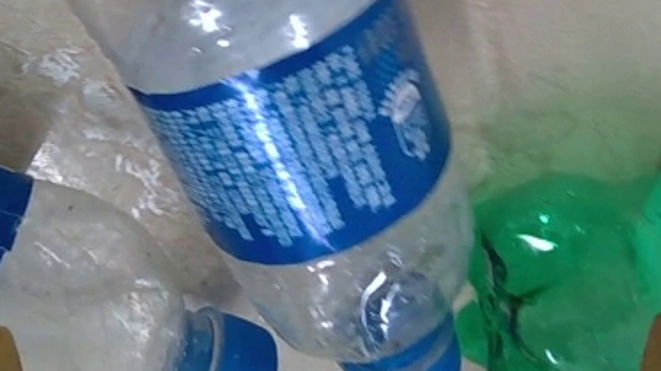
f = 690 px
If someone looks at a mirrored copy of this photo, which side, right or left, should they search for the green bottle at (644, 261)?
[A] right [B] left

B

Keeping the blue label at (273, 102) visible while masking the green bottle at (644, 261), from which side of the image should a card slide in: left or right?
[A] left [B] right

B

